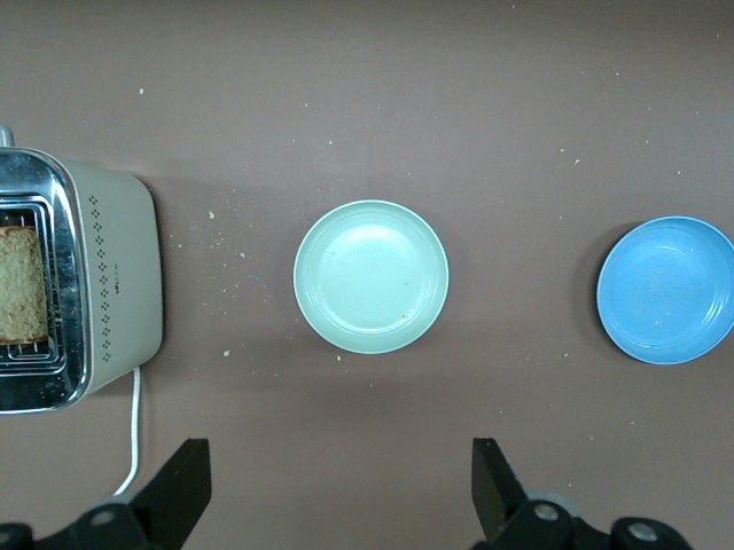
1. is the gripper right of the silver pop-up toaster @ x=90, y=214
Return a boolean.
True
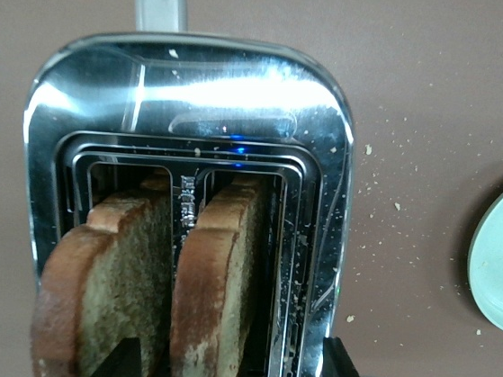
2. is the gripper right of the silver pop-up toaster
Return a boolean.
True
